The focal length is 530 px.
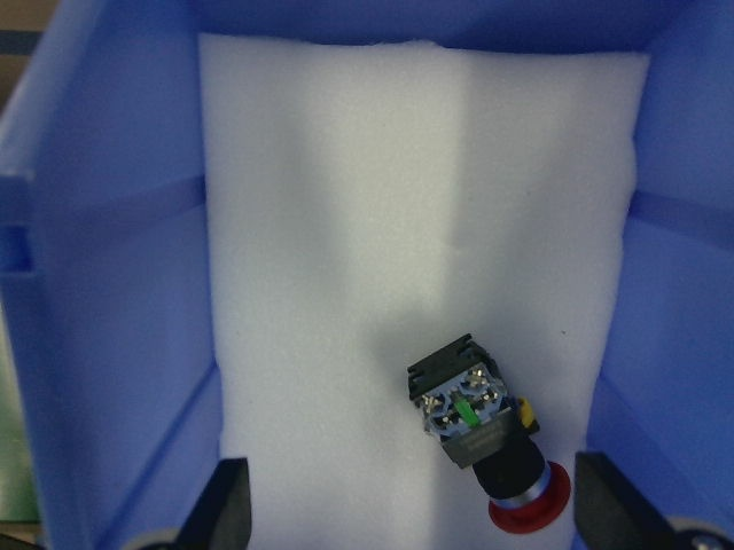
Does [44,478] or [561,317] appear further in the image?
[561,317]

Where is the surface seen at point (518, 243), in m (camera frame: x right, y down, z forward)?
(0.062, -0.013, 0.222)

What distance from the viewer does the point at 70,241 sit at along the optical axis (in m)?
0.122

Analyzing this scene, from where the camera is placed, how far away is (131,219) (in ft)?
0.500

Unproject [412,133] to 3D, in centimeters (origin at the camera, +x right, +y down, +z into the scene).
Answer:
(1.7, -5.6, 21.1)

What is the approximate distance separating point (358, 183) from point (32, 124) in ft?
0.403

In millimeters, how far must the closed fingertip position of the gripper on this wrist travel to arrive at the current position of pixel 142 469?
81

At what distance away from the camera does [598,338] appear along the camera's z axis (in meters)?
0.233

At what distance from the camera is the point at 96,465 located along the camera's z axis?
0.136 metres

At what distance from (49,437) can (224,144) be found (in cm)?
12.6

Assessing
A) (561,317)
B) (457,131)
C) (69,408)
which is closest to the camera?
(69,408)

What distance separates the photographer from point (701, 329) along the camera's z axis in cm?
17.7

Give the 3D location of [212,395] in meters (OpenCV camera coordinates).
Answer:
(-0.067, 0.051, 0.227)

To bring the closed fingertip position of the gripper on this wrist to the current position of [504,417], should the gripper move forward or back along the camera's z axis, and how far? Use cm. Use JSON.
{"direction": "forward", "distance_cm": 5.0}

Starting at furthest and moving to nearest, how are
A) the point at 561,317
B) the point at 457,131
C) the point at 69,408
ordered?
the point at 561,317
the point at 457,131
the point at 69,408

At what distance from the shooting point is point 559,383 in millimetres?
239

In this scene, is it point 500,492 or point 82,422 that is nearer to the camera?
point 82,422

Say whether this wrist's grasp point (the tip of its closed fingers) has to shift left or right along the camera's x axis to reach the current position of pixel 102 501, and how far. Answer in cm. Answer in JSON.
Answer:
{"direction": "left", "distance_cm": 8.1}

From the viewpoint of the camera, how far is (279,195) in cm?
21.7

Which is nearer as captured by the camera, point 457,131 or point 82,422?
point 82,422

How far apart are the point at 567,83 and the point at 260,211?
0.428 feet

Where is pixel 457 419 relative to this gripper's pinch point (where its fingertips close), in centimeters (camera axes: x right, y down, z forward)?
(2.3, -0.1, 4.9)

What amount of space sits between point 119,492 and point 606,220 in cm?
19.9

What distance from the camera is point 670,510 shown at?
7.43 inches

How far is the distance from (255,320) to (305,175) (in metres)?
0.066

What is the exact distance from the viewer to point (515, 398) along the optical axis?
0.219 metres

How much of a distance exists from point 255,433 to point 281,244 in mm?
90
